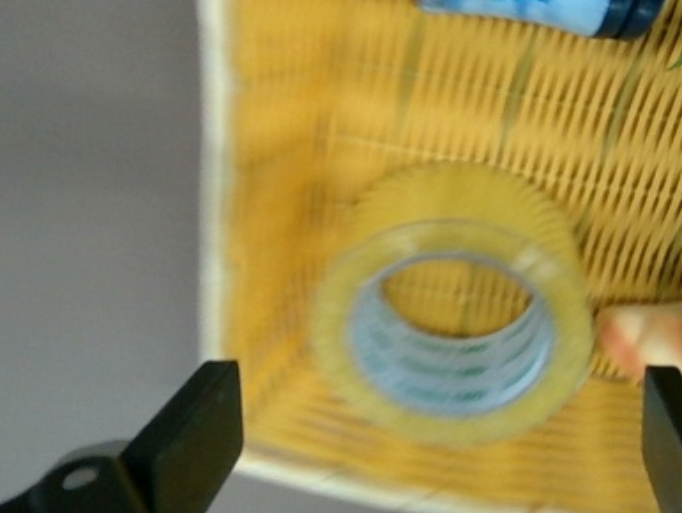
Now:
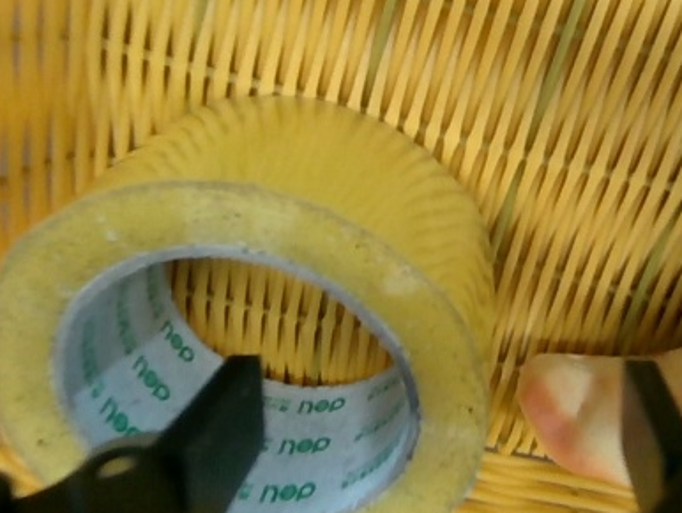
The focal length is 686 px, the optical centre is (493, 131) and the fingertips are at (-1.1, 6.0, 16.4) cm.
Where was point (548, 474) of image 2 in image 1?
[614, 387]
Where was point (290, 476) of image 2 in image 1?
[466, 389]
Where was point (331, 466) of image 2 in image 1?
[491, 380]
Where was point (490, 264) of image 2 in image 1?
[576, 251]
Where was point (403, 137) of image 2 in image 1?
[522, 179]
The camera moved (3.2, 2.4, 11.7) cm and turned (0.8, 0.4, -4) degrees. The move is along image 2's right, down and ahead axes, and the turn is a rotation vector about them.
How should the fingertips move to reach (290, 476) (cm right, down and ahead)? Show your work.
Same point in image 1: (466, 389)
Lens distortion: small
With the camera's turn undone = (466, 389) rotated by (-0.8, -0.4, 4) degrees = (443, 397)
Disparity in x = 443 - 290 = 153 px
Pixels from centre = 443 - 493 = -50 px
Depth = (focal length * move right - pixels from centre * move ahead) / disparity = (686 * 3.2 - (-50) * 11.7) / 153 = (2195.2 - (-585)) / 153 = 2780.2 / 153 = 18.2 cm
Right of the camera = (x - centre x) * depth / focal length = (290 - 493) * 18.2 / 686 = -5.4 cm
Down from the camera = (y - centre y) * depth / focal length = (476 - 131) * 18.2 / 686 = 9.2 cm
From the fingertips = (right, down, depth) - fingertips = (-5.4, 9.2, 18.2) - (-1.1, 6.0, 16.4) = (-4.3, 3.2, 1.8) cm
Is that point where the fingertips would close? no
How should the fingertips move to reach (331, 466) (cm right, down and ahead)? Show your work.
Same point in image 1: (491, 380)
Lens distortion: small
With the camera's turn undone = (491, 380) rotated by (-0.8, -0.4, 4) degrees = (468, 390)
Disparity in x = 468 - 331 = 137 px
Pixels from centre = 468 - 493 = -25 px
Depth = (focal length * move right - pixels from centre * move ahead) / disparity = (686 * 3.2 - (-25) * 11.7) / 137 = (2195.2 - (-292.5)) / 137 = 2487.7 / 137 = 18.2 cm
Right of the camera = (x - centre x) * depth / focal length = (331 - 493) * 18.2 / 686 = -4.3 cm
Down from the camera = (y - centre y) * depth / focal length = (466 - 131) * 18.2 / 686 = 8.9 cm
From the fingertips = (right, down, depth) - fingertips = (-4.3, 8.9, 18.2) - (-1.1, 6.0, 16.4) = (-3.2, 2.9, 1.8) cm
Is that point where the fingertips would close? no
